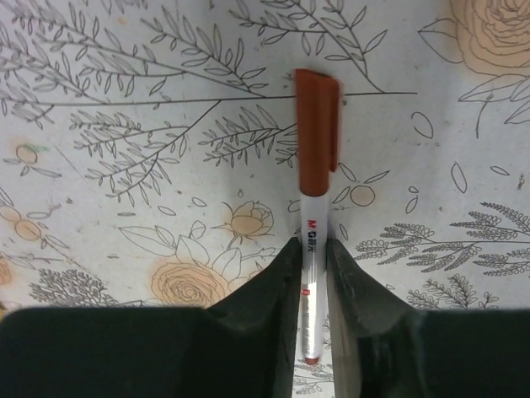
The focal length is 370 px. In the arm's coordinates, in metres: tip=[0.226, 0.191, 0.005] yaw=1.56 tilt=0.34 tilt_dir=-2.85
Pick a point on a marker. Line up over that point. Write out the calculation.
Marker: pixel (317, 86)
Going straight down, the gripper lands at: (314, 244)
Gap right in the picture ≈ 0.001 m
Gap up in the picture ≈ 0.064 m
Picture right, in the arm's axes = (cos(yaw), sin(yaw)) = (cos(1.56), sin(1.56)) = (0.011, 1.000)
Picture up, in the arm's axes = (-sin(yaw), cos(yaw)) = (-1.000, 0.011)
Move = gap right * picture right + gap up * picture up = 0.001 * (0.011, 1.000) + 0.064 * (-1.000, 0.011) = (-0.064, 0.002) m
New position = tip + move = (0.226, 0.191) + (-0.064, 0.002) = (0.162, 0.193) m
Distance to move = sqrt((-0.064)^2 + 0.002^2) = 0.064 m
Lined up before moving (within 0.02 m)? 0.064 >= 0.02, so no
